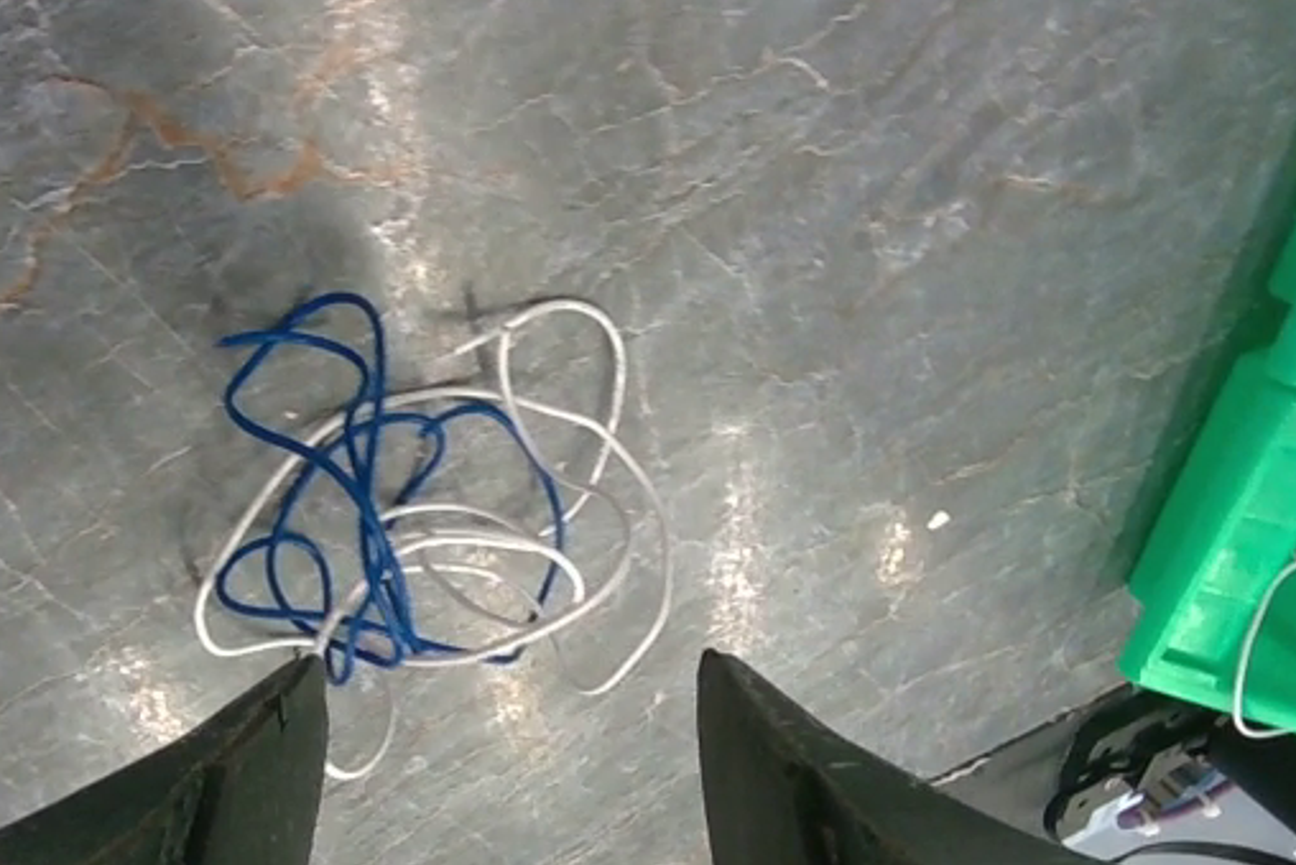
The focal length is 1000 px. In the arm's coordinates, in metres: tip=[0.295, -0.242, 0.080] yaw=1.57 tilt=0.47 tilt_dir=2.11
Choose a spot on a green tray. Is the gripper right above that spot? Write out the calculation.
Green tray: at (1223, 562)
Spot straight below the gripper: (372, 464)
Gap right in the image ~ 0.256 m
Gap up in the image ~ -0.081 m
Image right, in the arm's axes = (cos(yaw), sin(yaw)) = (cos(1.57), sin(1.57)) = (0.001, 1.000)
Image up, in the arm's axes = (-sin(yaw), cos(yaw)) = (-1.000, 0.001)
Move = gap right * image right + gap up * image up = 0.256 * (0.001, 1.000) + (-0.081) * (-1.000, 0.001) = (0.081, 0.256) m
Goal = tip + move = (0.295, -0.242) + (0.081, 0.256) = (0.376, 0.014) m
Length of the move = sqrt(0.081**2 + 0.256**2) = 0.269 m
Lined up (within 0.02 m)? 0.269 >= 0.02, so no
